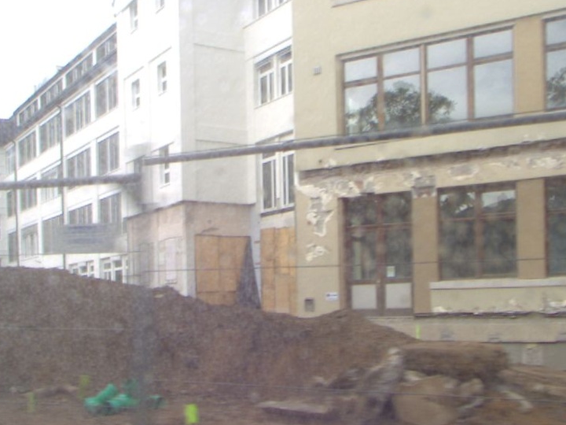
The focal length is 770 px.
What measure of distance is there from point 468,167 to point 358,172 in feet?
10.9

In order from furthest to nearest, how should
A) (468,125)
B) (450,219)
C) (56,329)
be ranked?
1. (450,219)
2. (56,329)
3. (468,125)

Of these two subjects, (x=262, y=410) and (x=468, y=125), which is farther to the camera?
(x=262, y=410)

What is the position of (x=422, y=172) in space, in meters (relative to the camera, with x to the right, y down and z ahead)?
(4.01, -1.06, 23.14)

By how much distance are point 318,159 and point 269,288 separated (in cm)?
1235

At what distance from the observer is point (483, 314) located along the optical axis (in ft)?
71.7

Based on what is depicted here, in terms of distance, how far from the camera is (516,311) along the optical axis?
842 inches

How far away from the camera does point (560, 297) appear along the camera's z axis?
20.9 meters

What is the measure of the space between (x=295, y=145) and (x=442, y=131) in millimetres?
433

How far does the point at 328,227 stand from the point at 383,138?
72.2 feet

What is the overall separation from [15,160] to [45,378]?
64401 millimetres

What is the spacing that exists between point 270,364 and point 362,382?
386cm

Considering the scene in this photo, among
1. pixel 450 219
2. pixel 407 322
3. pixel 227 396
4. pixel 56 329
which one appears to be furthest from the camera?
pixel 450 219

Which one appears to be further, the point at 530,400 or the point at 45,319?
the point at 45,319

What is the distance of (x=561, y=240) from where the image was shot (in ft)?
84.1

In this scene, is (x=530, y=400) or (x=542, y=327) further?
(x=542, y=327)

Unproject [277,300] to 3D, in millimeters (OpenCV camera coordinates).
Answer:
(-240, 3848, 35041)

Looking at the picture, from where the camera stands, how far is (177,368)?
13960mm

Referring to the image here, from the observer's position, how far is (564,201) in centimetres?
2144

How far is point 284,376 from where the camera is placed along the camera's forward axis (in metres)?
12.5

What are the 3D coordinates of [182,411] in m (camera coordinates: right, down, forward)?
(-1.43, 2.71, 10.70)

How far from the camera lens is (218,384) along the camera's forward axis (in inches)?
502

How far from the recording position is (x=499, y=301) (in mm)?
21625
